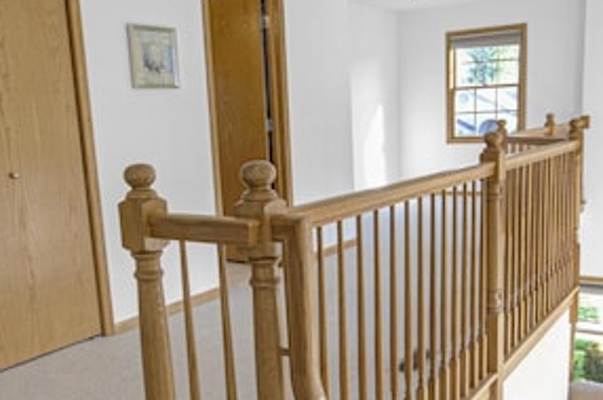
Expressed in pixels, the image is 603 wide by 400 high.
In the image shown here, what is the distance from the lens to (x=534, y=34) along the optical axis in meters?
7.44

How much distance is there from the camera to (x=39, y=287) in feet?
9.96

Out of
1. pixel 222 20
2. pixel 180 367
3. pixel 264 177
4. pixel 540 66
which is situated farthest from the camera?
pixel 540 66

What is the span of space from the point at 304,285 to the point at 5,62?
210cm

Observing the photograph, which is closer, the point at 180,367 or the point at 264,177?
the point at 264,177

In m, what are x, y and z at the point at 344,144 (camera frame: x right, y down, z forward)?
(0.33, -0.41, 5.15)

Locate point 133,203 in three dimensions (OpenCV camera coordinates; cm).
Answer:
(-37, 1, 149)

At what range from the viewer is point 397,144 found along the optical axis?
8307mm

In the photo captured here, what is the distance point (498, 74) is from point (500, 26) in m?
0.52

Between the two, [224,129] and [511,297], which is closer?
[511,297]

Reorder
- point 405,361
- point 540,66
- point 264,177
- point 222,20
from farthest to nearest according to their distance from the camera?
point 540,66, point 222,20, point 405,361, point 264,177

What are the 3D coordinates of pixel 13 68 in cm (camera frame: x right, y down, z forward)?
(-125, -56, 293)

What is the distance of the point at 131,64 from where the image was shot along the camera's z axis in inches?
134

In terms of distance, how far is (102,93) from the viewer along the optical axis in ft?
10.8

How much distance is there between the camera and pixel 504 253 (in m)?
2.79

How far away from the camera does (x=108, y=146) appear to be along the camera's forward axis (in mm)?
3314

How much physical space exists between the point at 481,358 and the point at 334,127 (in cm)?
260

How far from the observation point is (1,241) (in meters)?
2.89

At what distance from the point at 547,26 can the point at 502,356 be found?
17.9 feet

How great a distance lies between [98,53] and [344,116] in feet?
7.47

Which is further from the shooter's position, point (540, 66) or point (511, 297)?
point (540, 66)

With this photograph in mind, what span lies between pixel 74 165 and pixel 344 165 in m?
2.43

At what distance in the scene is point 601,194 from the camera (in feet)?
23.3
